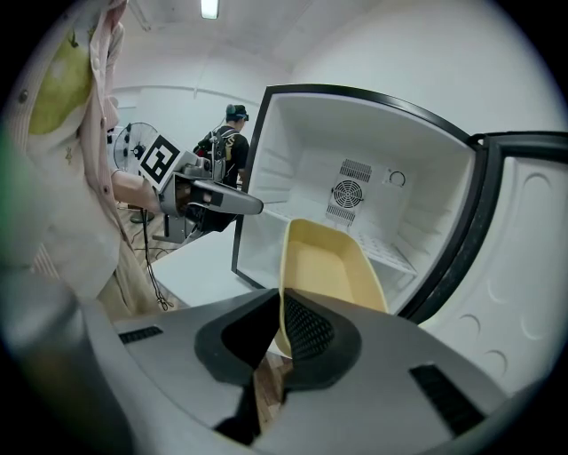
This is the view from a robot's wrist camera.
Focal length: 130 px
What is the depth value of the container @ (333, 271)?
6.8 inches

Less than 18 inches between the lens and the surface at (261, 215)? Yes or no?
yes

The surface at (279, 155) is how far from the camera?
11.8 inches

